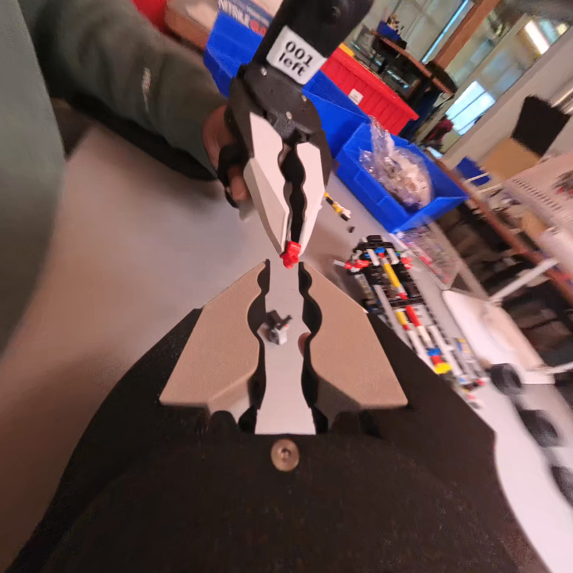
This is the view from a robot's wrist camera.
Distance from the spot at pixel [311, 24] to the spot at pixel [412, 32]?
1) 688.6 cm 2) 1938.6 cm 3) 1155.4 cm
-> 1
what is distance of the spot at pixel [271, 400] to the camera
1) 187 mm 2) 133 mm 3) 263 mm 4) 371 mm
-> 1
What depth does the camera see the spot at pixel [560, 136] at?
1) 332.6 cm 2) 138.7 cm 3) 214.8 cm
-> 1
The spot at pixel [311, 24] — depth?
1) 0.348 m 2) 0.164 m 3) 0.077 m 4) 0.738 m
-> 2
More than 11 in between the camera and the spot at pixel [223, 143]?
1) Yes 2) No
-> 2
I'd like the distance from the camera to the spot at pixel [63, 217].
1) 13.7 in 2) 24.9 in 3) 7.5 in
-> 3
